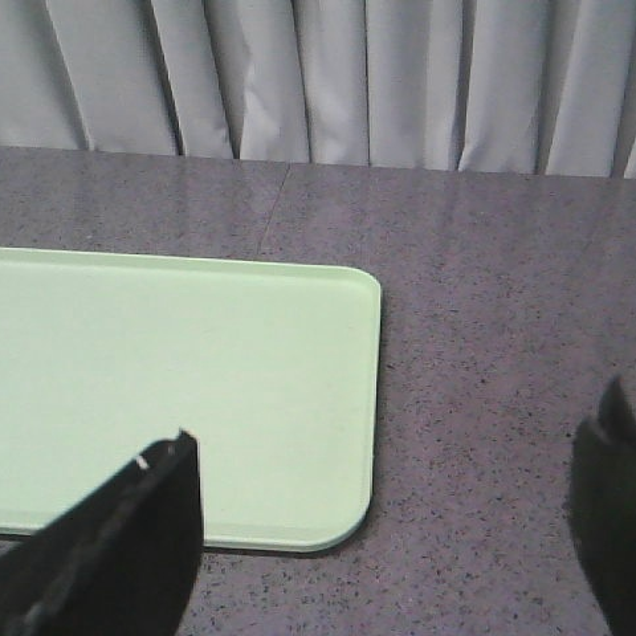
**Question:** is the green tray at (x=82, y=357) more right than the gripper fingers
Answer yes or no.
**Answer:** No.

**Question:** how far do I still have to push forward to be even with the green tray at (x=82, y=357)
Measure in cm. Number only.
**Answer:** 30.8

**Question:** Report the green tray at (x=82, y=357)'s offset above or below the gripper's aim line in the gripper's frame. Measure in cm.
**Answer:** down by 12.2

